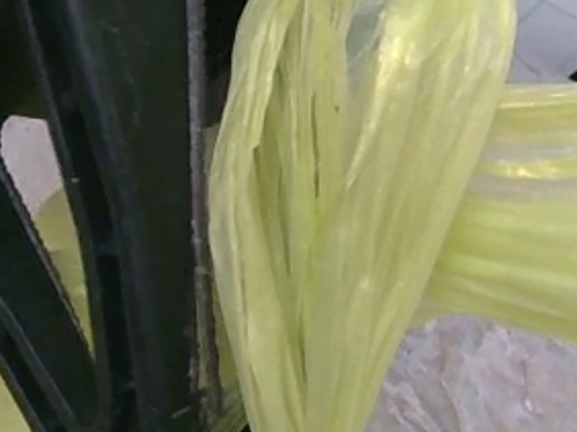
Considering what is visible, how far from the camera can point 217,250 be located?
87 mm

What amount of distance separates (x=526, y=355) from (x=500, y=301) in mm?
440

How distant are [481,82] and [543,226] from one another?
20 mm

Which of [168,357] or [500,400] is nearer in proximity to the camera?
[168,357]

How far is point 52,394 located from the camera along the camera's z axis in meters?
0.09

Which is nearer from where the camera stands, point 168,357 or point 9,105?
point 168,357

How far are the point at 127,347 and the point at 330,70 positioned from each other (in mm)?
37

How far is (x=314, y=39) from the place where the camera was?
8.9cm

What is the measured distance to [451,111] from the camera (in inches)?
3.45

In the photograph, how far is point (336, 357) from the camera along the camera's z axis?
8.7 cm

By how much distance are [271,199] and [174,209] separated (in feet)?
0.04

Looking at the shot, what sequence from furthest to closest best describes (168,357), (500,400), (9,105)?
(500,400), (9,105), (168,357)

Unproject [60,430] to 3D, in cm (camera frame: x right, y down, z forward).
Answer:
(-2.6, 2.5, 9.3)

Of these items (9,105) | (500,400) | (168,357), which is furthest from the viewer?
(500,400)

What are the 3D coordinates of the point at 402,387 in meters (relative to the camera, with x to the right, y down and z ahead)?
(0.063, 0.095, 0.444)

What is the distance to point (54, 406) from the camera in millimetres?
92

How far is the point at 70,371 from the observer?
3.69 inches

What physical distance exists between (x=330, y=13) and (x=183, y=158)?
0.02 meters

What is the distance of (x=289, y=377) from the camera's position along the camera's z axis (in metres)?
0.09

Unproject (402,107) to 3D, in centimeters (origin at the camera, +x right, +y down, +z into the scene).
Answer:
(1.2, -1.2, 8.7)

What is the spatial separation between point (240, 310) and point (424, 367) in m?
0.39

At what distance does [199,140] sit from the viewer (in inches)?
3.39
